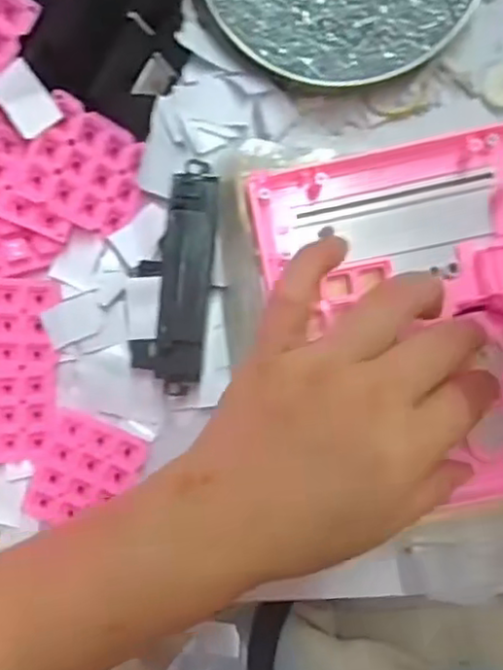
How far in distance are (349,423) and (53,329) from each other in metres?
0.163

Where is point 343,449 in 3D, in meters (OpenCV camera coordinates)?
(0.033, 0.043, 0.240)

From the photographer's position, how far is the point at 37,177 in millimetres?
315

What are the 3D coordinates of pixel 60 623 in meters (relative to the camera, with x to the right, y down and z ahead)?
(-0.068, 0.103, 0.217)

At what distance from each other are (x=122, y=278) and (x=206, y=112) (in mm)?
92

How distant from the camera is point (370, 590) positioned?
0.342m

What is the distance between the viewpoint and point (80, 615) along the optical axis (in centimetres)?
22.0

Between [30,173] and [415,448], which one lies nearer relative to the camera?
[415,448]

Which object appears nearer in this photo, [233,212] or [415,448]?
[415,448]

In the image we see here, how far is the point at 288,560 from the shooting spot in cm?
23.3

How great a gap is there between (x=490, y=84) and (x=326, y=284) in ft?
0.437

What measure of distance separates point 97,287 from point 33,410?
71 mm

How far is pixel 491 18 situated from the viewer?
35.6cm

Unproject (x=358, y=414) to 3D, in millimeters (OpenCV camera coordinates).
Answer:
(38, 30, 242)

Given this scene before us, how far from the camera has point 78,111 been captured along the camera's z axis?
1.038 feet

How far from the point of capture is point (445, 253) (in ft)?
1.051

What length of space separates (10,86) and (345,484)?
230mm

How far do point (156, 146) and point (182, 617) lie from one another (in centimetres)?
22.1

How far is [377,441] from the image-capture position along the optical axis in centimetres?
23.8

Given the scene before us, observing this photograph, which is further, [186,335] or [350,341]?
[186,335]

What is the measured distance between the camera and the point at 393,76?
13.32 inches
